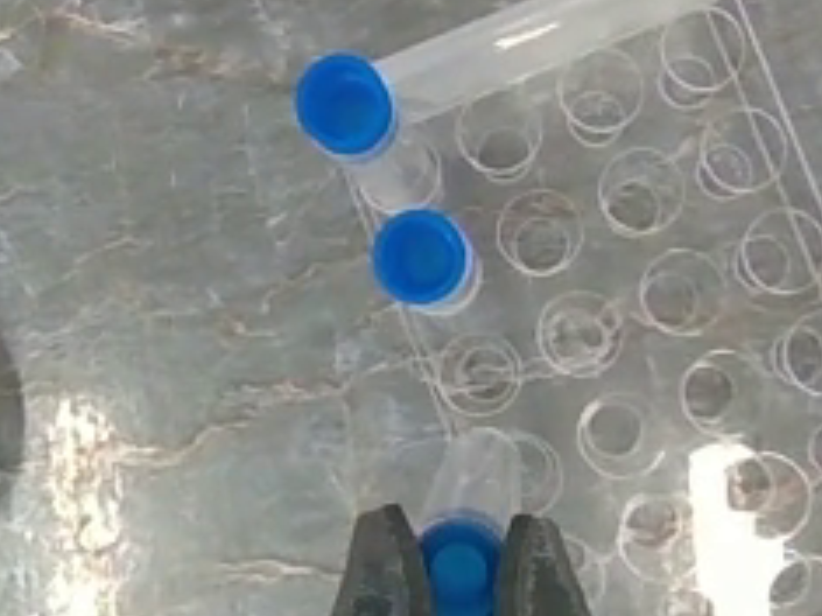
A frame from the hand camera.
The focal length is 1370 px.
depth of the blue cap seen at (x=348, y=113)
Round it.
The estimated depth of the blue cap seen at (x=348, y=113) from the camera is 18 cm.
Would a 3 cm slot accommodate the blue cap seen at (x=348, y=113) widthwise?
Yes
